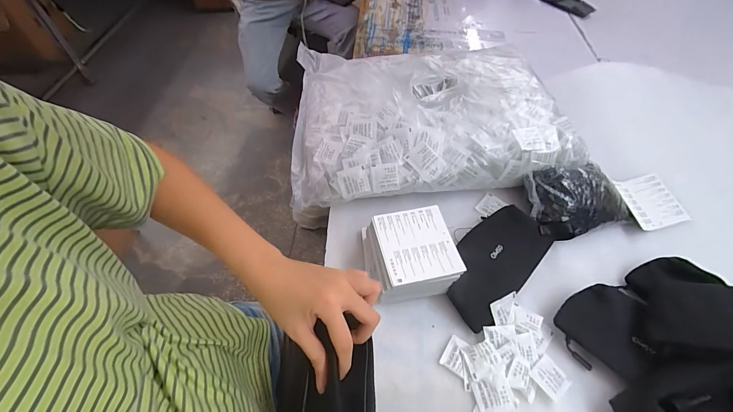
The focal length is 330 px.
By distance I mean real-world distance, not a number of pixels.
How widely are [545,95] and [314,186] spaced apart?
0.421 metres

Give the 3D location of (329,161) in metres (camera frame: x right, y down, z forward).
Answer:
(-0.056, -0.067, 0.503)

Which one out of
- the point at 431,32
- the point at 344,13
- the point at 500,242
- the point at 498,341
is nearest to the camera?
the point at 498,341

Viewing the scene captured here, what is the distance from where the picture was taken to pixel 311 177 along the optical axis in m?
0.504

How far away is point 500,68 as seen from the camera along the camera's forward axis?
626 mm

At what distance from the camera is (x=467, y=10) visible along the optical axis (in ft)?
3.817

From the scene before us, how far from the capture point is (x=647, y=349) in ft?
1.292

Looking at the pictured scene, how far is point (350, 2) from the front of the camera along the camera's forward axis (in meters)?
1.321

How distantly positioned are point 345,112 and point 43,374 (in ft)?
1.492

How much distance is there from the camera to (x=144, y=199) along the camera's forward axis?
0.322 metres

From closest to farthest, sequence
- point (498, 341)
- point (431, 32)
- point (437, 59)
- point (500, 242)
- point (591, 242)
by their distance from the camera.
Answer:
point (498, 341) < point (500, 242) < point (591, 242) < point (437, 59) < point (431, 32)

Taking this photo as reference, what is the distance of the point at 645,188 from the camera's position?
0.550 m

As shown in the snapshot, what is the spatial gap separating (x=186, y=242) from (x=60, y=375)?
1274mm

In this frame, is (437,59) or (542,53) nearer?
(437,59)

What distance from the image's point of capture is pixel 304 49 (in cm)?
67.0

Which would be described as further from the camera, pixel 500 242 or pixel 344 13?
pixel 344 13

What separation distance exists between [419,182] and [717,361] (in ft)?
1.252

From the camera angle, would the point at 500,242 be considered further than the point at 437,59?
No

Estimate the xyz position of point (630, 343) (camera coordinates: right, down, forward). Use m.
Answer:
(0.318, 0.166, 0.402)

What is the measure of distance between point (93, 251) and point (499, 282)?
42.5cm

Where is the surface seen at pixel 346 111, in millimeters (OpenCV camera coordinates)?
(-33, -152, 535)

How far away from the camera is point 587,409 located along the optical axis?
0.372 metres

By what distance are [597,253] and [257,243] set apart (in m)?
0.481
